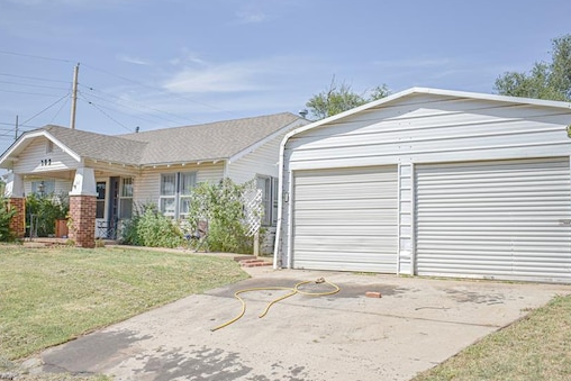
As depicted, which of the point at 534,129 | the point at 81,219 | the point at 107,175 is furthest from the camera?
the point at 107,175

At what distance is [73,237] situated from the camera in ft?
53.6

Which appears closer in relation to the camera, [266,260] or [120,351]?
[120,351]

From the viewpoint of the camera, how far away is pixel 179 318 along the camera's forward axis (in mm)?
7567

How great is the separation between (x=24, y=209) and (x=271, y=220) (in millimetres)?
9748

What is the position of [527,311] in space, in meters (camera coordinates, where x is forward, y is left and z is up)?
(6.72, -3.25, -1.63)

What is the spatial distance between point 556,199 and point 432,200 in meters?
2.28

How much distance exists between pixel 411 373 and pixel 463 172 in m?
6.22

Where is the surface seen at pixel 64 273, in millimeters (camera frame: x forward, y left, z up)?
(10490, 4733, -1781)

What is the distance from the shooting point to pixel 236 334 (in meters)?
6.63

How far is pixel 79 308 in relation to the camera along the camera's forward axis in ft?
27.2

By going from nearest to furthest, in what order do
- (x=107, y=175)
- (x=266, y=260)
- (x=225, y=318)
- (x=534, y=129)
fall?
(x=225, y=318) → (x=534, y=129) → (x=266, y=260) → (x=107, y=175)

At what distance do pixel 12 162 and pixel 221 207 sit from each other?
10654 millimetres

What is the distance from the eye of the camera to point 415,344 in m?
5.65

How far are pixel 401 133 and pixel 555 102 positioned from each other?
2.97 metres

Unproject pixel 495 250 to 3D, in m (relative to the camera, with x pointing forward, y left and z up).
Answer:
(9.65, -4.05, -1.15)

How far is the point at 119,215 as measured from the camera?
66.0ft

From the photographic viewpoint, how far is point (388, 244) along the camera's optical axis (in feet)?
35.6

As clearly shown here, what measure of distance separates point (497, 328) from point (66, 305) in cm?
679

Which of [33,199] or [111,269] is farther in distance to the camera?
[33,199]

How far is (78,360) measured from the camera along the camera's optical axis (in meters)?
6.26

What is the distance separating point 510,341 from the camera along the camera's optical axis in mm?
5466

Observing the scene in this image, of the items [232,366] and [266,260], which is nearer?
[232,366]
